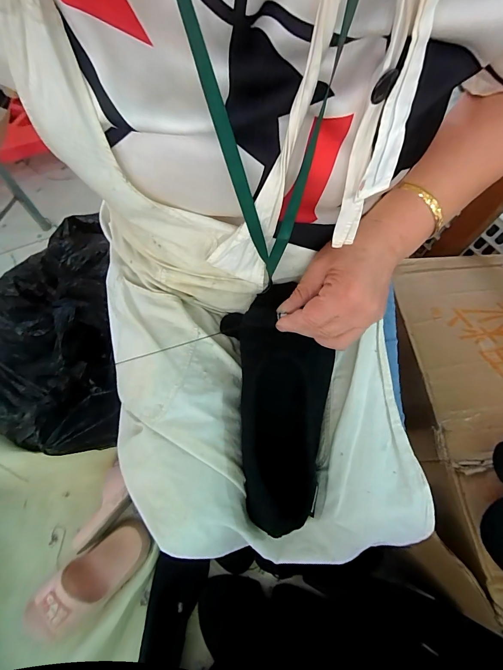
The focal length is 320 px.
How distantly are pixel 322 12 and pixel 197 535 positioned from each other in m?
0.37

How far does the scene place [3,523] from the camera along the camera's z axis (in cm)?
70.4

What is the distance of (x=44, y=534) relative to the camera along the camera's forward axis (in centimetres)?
68.4

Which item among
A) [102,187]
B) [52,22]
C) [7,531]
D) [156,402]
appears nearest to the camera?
[52,22]

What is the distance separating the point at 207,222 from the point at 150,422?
21.2 cm

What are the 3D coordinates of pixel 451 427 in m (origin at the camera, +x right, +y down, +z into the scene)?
(0.309, 0.142, 0.499)

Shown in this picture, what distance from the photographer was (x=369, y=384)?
346 millimetres

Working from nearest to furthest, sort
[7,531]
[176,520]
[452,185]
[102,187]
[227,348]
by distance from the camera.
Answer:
[102,187] → [452,185] → [176,520] → [227,348] → [7,531]

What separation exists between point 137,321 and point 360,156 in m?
0.29

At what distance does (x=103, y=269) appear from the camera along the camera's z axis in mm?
716

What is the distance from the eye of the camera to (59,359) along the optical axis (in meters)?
0.60

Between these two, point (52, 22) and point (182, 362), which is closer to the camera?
point (52, 22)

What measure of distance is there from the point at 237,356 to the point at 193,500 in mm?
160

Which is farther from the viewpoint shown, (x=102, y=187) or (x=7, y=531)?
(x=7, y=531)

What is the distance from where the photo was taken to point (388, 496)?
308 mm

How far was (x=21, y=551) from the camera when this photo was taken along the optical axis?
670mm

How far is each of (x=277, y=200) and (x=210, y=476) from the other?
0.25 m

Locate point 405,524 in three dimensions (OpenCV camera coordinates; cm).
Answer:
(14.5, 17.9, 30.5)

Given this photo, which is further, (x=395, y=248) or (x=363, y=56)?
(x=395, y=248)

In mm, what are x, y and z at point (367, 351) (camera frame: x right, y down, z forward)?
(128, 18, 356)

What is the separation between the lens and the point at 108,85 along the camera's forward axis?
16.8 cm

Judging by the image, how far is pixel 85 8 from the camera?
5.91 inches
